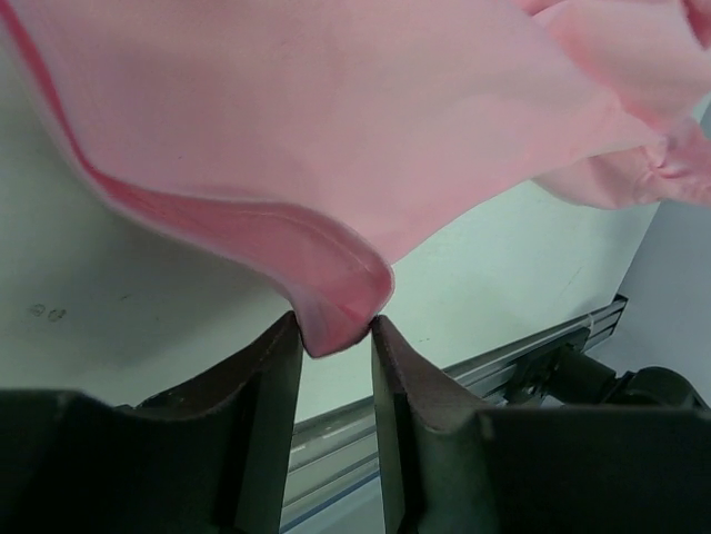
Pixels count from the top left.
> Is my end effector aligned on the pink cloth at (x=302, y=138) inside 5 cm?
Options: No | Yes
Yes
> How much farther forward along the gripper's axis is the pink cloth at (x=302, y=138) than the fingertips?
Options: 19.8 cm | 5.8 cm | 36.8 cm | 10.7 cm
5.8 cm
